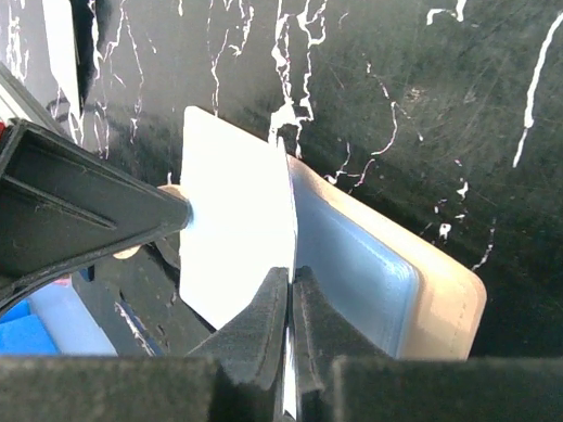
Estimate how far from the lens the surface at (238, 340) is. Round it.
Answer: 0.09 m
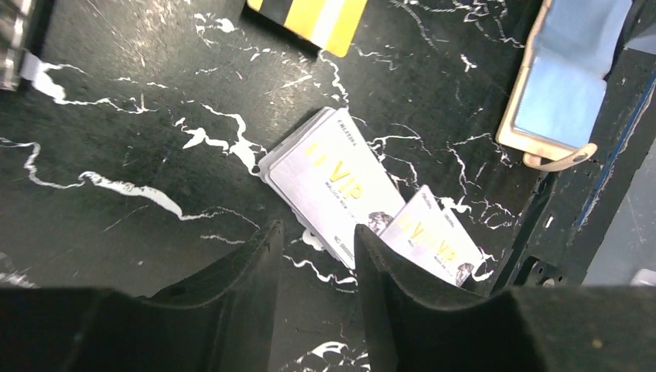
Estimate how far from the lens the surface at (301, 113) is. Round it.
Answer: 0.19 m
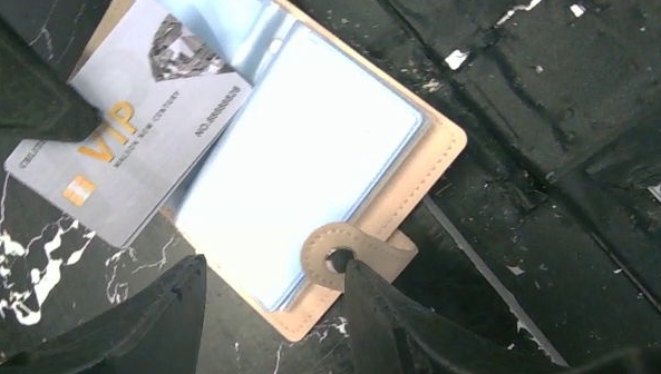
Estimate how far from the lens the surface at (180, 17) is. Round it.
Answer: 0.19 m
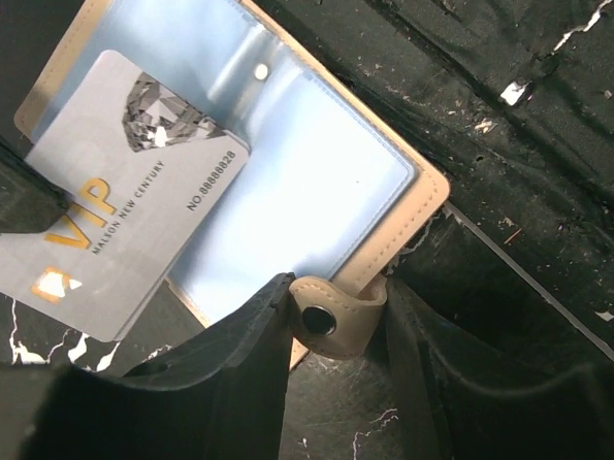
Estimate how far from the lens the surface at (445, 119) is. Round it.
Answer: 0.15 m
